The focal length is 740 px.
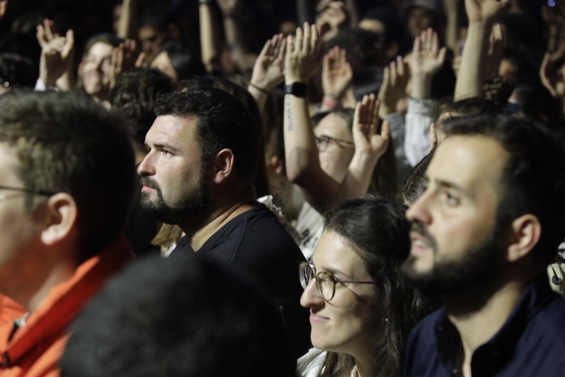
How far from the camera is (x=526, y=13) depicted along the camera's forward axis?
7.67 m

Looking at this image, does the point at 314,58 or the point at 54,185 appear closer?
the point at 54,185

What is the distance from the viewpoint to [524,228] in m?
1.61

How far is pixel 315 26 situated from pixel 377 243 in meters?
2.03

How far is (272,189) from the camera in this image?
4266 mm

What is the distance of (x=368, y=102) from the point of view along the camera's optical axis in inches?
144

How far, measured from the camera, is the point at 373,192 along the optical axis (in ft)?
12.6

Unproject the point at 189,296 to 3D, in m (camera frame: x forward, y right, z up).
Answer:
(1.18, -0.15, -0.17)

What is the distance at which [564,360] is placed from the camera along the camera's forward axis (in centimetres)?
151

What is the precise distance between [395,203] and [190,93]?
1025mm

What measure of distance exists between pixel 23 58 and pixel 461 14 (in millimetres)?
4623

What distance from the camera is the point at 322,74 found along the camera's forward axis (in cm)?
577

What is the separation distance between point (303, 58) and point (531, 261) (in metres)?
2.46

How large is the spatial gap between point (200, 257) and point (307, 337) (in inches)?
61.1

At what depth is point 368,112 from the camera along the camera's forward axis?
367cm

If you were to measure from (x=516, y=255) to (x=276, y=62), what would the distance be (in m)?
2.87

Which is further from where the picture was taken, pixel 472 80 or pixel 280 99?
pixel 280 99

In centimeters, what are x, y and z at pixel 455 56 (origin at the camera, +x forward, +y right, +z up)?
(588, 137, 104)

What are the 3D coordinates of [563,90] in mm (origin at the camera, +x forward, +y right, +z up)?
(4836, 1826, 638)

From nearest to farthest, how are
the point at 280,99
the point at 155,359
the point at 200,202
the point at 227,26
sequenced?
the point at 155,359, the point at 200,202, the point at 280,99, the point at 227,26

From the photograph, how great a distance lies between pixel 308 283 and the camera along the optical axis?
91.5 inches

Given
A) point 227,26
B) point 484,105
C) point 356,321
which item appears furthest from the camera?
point 227,26

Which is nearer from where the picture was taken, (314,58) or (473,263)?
(473,263)
